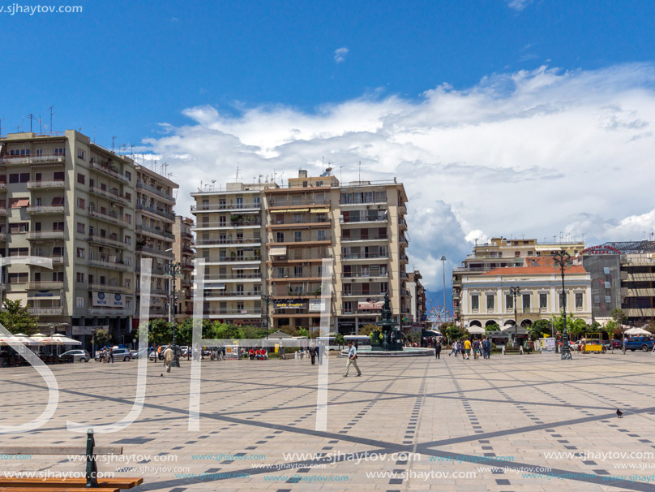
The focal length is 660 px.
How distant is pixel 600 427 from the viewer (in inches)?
463

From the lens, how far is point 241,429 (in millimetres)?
12366

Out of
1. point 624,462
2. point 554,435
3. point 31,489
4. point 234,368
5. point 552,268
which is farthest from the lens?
point 552,268

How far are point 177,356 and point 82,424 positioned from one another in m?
24.1

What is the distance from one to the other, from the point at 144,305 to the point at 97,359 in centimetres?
1005

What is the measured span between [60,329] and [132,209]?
15.9m

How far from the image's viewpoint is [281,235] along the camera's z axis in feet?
246

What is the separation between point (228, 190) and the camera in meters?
77.3

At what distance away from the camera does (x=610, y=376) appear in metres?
24.7

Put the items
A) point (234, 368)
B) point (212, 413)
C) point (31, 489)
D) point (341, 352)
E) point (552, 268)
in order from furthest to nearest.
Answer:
point (552, 268) → point (341, 352) → point (234, 368) → point (212, 413) → point (31, 489)

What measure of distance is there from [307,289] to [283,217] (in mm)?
8854

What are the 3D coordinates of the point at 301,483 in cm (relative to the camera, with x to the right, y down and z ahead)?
(-32, 292, 808)

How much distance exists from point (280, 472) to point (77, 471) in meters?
2.72

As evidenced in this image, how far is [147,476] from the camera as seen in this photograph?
858cm

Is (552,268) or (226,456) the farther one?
(552,268)

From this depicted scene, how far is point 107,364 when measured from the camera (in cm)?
4368

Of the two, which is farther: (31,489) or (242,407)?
(242,407)

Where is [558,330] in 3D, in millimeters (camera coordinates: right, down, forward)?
(24339, 8910, 68724)

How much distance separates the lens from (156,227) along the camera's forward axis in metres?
72.2

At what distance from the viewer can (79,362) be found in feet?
156

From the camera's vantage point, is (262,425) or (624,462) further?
(262,425)

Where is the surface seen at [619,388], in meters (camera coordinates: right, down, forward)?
(8.69, 4.23, 19.40)

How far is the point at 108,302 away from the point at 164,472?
55508 millimetres
